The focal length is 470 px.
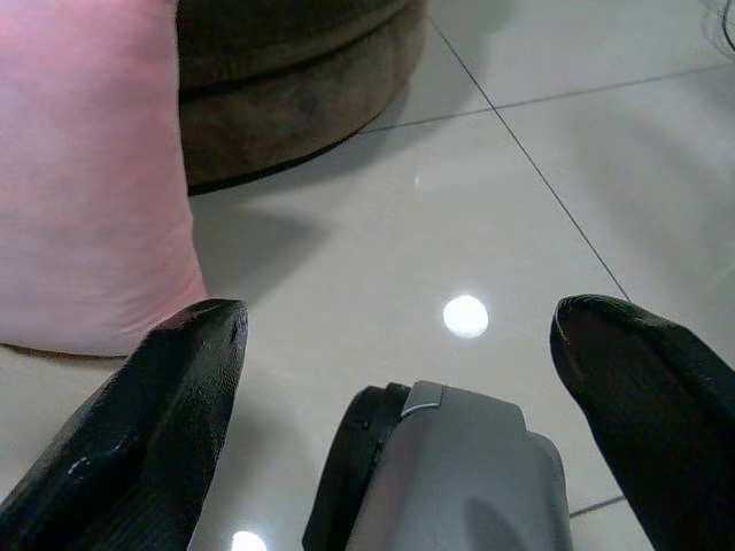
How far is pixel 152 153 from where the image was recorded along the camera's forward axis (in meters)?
0.36

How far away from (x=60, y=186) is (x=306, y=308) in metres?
0.29

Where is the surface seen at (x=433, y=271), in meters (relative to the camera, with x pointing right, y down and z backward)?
(0.090, -0.004, -0.589)

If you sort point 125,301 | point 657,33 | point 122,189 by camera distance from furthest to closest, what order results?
point 657,33 > point 125,301 > point 122,189

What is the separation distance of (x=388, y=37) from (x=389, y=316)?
0.35 meters

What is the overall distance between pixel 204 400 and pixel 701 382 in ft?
0.24

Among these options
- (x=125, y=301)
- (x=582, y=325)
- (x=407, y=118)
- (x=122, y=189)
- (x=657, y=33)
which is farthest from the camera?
(x=657, y=33)

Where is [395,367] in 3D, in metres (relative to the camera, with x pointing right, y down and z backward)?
(0.037, 0.104, -0.517)

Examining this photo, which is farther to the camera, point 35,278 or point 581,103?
point 581,103

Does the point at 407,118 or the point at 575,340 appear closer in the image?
the point at 575,340

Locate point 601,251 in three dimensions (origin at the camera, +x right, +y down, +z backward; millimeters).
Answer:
(315, -30, -610)

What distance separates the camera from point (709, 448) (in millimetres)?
61

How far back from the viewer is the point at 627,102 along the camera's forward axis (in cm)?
79.6

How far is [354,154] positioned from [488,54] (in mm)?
364

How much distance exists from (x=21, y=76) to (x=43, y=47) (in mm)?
24

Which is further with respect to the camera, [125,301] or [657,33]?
[657,33]

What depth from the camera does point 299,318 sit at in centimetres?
55.1

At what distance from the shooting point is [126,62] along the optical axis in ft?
1.04

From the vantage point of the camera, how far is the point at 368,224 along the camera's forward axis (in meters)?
0.64

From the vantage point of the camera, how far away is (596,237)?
62.6 cm

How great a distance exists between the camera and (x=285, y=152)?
62.7cm

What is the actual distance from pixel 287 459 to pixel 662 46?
982mm

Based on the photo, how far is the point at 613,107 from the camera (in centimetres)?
79.1
